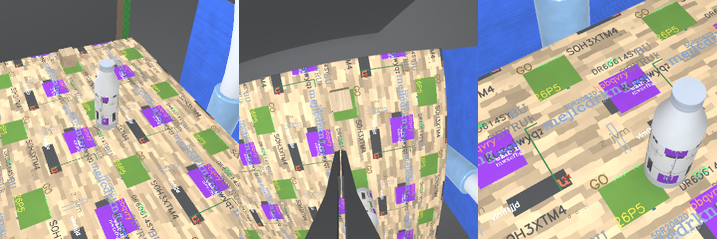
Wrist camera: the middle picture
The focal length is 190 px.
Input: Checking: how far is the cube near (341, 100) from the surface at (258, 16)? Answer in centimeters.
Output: Approx. 30.1 centimetres
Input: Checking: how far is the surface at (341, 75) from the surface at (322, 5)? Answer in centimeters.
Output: Approx. 20.8 centimetres
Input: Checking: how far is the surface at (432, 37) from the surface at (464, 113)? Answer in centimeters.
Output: Approx. 56.1 centimetres
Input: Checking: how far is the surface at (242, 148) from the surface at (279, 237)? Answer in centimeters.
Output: Approx. 33.9 centimetres
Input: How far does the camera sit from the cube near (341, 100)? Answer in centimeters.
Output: Approx. 37.7 centimetres
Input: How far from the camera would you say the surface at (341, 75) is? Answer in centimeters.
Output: Approx. 40.4 centimetres
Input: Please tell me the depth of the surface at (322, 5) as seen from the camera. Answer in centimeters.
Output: Approx. 42.4 centimetres
